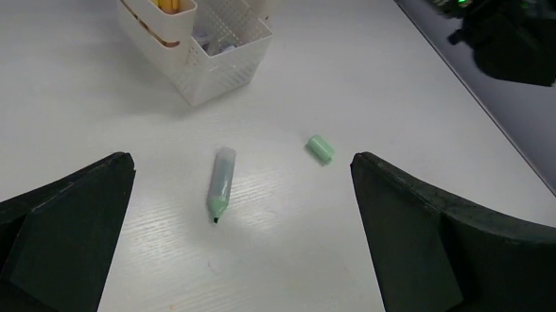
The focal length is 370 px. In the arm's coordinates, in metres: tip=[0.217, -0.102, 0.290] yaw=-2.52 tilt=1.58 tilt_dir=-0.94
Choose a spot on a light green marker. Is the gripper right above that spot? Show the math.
Light green marker: pixel (218, 198)
Where the gripper would land: (155, 311)
Error right in the picture ≈ 0.052 m
Error up in the picture ≈ 0.125 m
Picture right, in the arm's axes = (cos(yaw), sin(yaw)) = (cos(-2.52), sin(-2.52)) = (-0.813, -0.582)
Picture up, in the arm's axes = (-sin(yaw), cos(yaw)) = (0.582, -0.813)
Move = error right * picture right + error up * picture up = 0.052 * (-0.813, -0.582) + 0.125 * (0.582, -0.813) = (0.030, -0.132) m
Target = tip + move = (0.217, -0.102) + (0.030, -0.132) = (0.247, -0.234) m
Distance to move = sqrt(0.030^2 + (-0.132)^2) = 0.135 m
Lined up (within 0.02 m)? 0.135 >= 0.02, so no
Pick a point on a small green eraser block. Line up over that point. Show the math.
Small green eraser block: pixel (317, 146)
Where the gripper would land: (155, 311)
Error right in the picture ≈ 0.191 m
Error up in the picture ≈ 0.230 m
Picture right, in the arm's axes = (cos(yaw), sin(yaw)) = (cos(-2.52), sin(-2.52)) = (-0.813, -0.582)
Picture up, in the arm's axes = (-sin(yaw), cos(yaw)) = (0.582, -0.813)
Move = error right * picture right + error up * picture up = 0.191 * (-0.813, -0.582) + 0.230 * (0.582, -0.813) = (-0.021, -0.298) m
Target = tip + move = (0.217, -0.102) + (-0.021, -0.298) = (0.196, -0.400) m
Distance to move = sqrt((-0.021)^2 + (-0.298)^2) = 0.299 m
Lined up before moving (within 0.02 m)? 0.299 >= 0.02, so no
